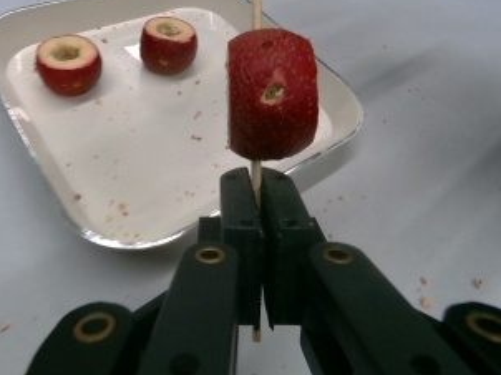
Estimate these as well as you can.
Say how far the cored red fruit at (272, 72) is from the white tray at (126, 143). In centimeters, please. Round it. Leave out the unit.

11

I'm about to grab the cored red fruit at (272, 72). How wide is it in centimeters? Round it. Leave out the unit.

2

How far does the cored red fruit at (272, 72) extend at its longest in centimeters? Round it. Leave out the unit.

3

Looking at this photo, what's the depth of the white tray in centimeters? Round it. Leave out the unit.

16

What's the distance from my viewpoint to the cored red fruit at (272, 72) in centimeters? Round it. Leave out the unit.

7

